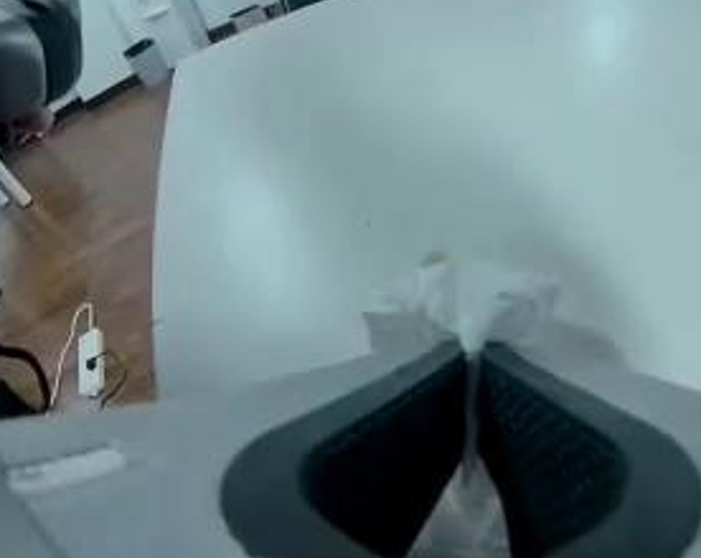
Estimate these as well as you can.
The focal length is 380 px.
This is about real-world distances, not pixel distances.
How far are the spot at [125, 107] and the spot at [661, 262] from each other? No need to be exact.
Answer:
308 cm.
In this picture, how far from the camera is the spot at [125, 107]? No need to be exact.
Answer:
245 cm.
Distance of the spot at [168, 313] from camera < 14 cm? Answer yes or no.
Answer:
No.
